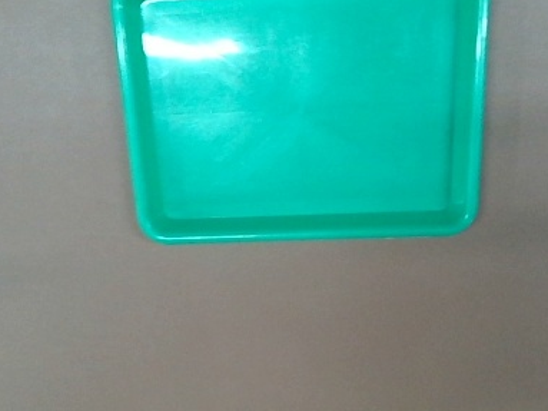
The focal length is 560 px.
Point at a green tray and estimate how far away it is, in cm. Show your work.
Position in the image: (302, 100)
Opposite edges: (125, 111), (484, 93)
Size in the image = √((484 − 125)² + (111 − 93)²) = 359 px
Real size ≈ 33.6 cm
Distance = focal length × real size ÷ size in the image = 560 × 33.6 ÷ 359 = 52.4 cm
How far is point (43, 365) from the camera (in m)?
0.636
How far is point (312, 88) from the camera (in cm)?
53.4
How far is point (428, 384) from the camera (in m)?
0.631
